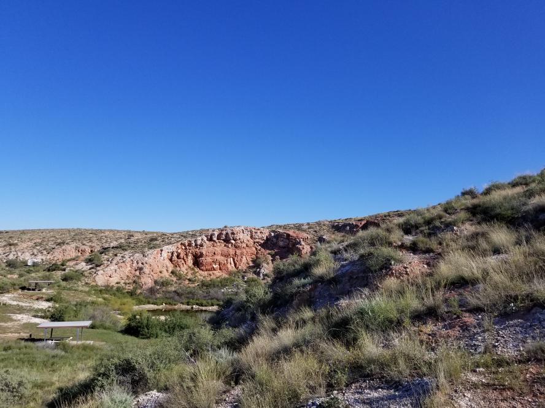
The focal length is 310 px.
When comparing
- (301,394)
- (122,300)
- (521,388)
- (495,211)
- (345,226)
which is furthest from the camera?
(345,226)

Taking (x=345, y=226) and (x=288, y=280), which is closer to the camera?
(x=288, y=280)

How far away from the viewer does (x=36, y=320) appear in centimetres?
1909

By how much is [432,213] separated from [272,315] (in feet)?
25.1

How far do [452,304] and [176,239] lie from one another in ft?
136

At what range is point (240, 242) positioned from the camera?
42.9m

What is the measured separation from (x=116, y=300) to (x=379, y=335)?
29.6 m

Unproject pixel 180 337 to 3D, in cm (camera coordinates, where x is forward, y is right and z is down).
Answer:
(889, -261, 382)

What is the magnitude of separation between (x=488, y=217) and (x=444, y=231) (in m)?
1.43

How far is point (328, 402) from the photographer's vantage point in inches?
122

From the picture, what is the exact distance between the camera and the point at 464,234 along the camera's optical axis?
8.71 meters

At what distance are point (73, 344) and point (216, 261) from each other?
2670 centimetres

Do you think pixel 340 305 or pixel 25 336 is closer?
pixel 340 305

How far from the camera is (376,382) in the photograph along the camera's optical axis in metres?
3.47

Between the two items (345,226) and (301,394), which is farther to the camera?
(345,226)

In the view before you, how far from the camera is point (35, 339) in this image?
15.4m

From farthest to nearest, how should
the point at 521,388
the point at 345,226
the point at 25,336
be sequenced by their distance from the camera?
the point at 345,226 > the point at 25,336 > the point at 521,388

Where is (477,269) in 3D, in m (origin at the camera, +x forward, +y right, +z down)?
(5.71, 3.75, 1.21)

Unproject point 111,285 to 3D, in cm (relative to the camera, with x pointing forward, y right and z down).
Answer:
(3319, -1714, 865)

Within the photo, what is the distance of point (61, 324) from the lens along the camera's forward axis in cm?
1516

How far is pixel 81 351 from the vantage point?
1359 cm

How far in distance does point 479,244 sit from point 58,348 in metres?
16.6

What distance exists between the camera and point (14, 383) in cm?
789
